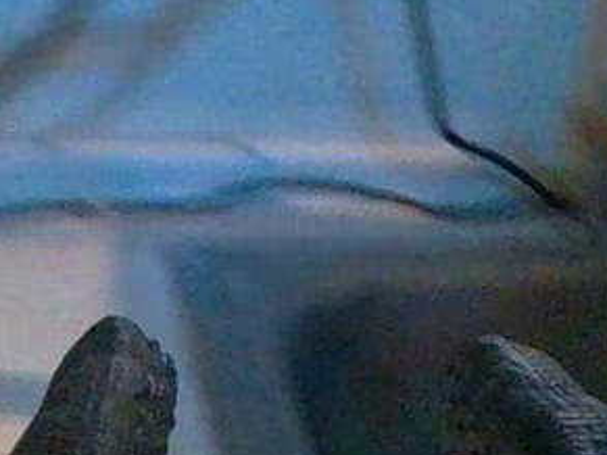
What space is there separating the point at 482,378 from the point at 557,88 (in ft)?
1.55

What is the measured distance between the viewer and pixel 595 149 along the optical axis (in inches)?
18.88

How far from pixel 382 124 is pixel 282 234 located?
102 millimetres

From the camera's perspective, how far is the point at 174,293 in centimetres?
39.6

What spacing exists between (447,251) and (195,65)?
0.18 meters

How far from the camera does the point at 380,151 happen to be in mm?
527

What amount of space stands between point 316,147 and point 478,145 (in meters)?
0.10

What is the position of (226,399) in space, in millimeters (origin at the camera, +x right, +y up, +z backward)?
(-29, -65, -309)

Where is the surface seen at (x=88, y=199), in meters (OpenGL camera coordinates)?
(-0.123, 0.015, -0.478)

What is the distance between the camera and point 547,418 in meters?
0.08

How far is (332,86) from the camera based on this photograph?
0.51m

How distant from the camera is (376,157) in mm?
526

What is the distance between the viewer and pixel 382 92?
514 mm

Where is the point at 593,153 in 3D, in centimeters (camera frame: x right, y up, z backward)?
(15.8, 3.9, -48.3)

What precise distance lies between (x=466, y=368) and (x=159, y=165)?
410mm

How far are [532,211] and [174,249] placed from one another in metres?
0.23

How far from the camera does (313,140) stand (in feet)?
1.70

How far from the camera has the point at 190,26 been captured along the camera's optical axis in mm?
470
